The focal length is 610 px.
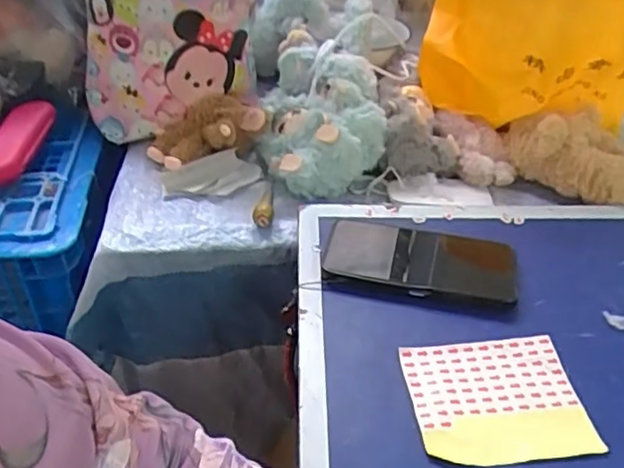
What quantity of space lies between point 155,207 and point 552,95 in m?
0.445

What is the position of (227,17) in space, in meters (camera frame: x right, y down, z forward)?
(-0.090, -0.232, 0.660)

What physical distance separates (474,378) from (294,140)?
0.320 m

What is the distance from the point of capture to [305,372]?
0.452m

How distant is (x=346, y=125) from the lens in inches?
25.17

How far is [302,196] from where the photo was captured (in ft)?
2.123

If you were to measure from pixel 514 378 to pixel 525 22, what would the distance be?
1.145 ft

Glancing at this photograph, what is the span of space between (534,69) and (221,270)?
1.279 ft

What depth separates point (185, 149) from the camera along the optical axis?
2.135ft

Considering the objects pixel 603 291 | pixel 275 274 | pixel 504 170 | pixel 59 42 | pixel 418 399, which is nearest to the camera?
pixel 418 399

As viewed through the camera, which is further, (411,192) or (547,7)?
(411,192)

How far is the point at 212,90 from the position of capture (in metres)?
0.694

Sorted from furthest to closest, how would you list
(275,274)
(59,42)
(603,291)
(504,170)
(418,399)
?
1. (59,42)
2. (504,170)
3. (275,274)
4. (603,291)
5. (418,399)

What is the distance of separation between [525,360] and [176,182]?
0.383 m

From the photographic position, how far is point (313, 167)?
635 millimetres

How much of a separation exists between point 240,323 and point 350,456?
28.7cm

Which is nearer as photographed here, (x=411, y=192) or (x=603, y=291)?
(x=603, y=291)

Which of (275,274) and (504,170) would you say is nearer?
(275,274)

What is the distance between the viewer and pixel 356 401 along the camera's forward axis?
1.415 ft

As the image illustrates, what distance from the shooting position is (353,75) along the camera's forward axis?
0.663 meters

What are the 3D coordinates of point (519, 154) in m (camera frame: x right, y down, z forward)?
(0.229, -0.087, 0.674)

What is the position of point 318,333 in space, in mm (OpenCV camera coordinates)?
(6, 78, 482)

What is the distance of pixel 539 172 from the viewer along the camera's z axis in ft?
2.147
